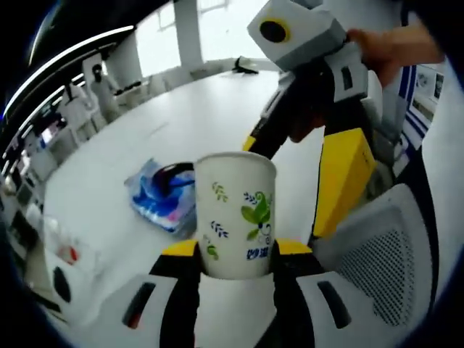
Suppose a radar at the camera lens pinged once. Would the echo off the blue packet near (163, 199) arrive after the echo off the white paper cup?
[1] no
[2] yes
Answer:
2
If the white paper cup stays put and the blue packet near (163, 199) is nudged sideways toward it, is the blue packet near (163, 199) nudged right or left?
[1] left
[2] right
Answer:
2
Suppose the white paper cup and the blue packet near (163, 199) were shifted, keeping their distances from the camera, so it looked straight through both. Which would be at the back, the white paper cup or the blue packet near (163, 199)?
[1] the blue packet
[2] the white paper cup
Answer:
1
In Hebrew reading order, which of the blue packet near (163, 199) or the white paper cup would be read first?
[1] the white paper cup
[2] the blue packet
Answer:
1
